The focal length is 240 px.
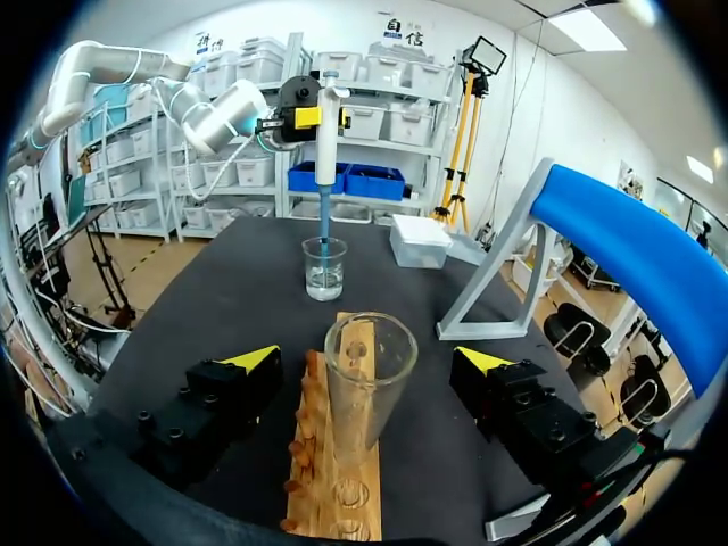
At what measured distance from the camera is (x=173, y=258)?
5.357 feet

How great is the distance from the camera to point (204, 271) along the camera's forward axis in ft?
1.267

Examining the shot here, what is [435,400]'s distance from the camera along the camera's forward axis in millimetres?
238

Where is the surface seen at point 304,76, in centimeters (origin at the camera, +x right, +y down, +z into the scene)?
(-10.0, -29.3, 27.6)

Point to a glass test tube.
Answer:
(370,386)

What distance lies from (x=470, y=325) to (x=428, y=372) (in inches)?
4.19

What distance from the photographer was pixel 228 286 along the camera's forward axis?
1.196 feet

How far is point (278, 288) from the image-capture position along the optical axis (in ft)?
1.249

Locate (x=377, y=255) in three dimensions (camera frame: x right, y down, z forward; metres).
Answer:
(0.017, -0.023, 0.514)

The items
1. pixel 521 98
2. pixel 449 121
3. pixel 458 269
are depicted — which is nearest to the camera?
pixel 458 269

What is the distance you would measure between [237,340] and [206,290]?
137 mm

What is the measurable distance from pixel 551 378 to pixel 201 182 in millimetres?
2473

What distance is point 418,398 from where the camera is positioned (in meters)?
0.240

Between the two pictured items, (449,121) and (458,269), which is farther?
(449,121)

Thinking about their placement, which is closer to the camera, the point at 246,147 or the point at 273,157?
the point at 273,157

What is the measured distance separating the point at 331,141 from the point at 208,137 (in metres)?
0.291

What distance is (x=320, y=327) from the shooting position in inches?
12.73

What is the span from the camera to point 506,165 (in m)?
2.074
